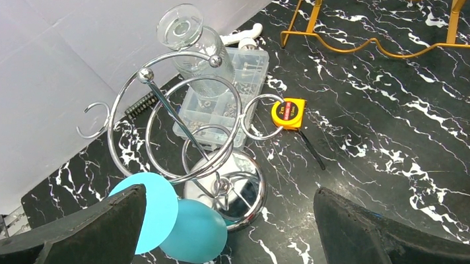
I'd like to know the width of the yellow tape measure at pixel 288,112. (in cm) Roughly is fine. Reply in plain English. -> The real width of the yellow tape measure at pixel 288,112 is roughly 6 cm.
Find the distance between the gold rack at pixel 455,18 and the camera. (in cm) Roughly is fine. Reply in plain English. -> The gold rack at pixel 455,18 lies at roughly 51 cm from the camera.
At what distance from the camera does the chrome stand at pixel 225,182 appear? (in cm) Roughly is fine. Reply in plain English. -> The chrome stand at pixel 225,182 sits 48 cm from the camera.
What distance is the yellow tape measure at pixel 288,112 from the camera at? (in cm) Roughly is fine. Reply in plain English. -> Along the camera's viewing axis, the yellow tape measure at pixel 288,112 is 51 cm out.
